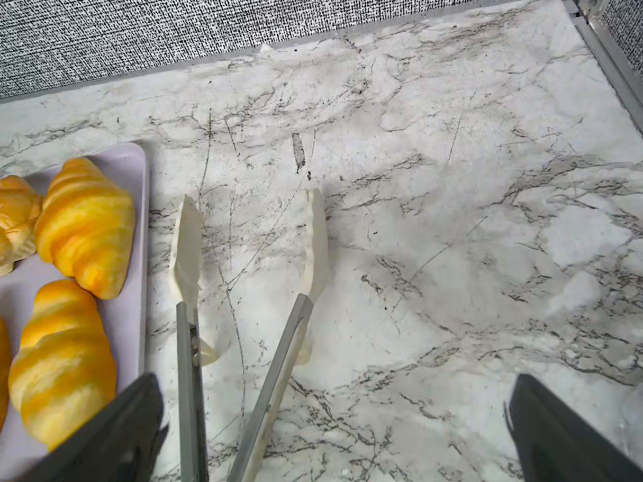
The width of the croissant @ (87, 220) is 0.082 m.
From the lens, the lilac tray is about 0.315 m away.
